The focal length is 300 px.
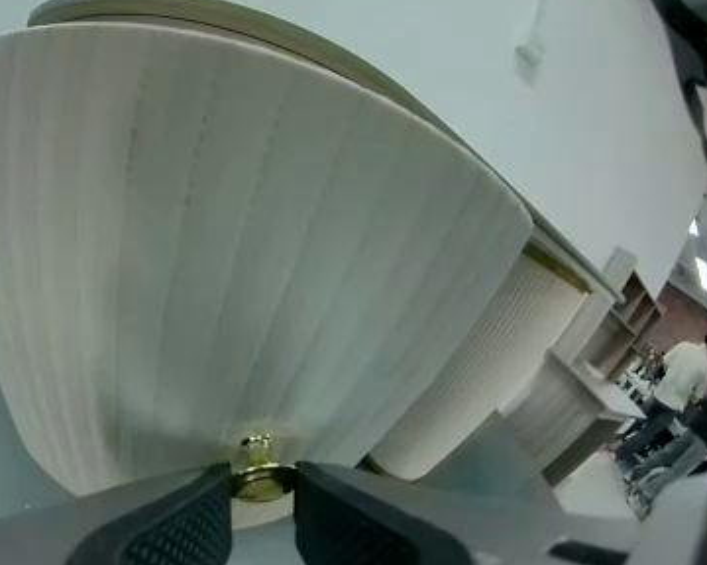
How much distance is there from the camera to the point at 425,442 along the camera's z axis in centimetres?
71.6

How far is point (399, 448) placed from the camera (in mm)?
727

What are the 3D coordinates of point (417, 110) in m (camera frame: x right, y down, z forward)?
(0.051, -0.124, 0.211)

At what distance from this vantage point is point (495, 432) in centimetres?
135.3

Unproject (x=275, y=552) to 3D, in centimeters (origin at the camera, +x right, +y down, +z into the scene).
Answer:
(-13.9, 63.2, 51.3)

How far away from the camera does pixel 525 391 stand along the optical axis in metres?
1.518

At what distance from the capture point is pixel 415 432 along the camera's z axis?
0.716 m

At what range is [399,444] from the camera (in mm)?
728

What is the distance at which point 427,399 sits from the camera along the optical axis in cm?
71.7

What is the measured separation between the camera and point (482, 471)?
1052 mm

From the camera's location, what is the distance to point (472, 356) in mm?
670
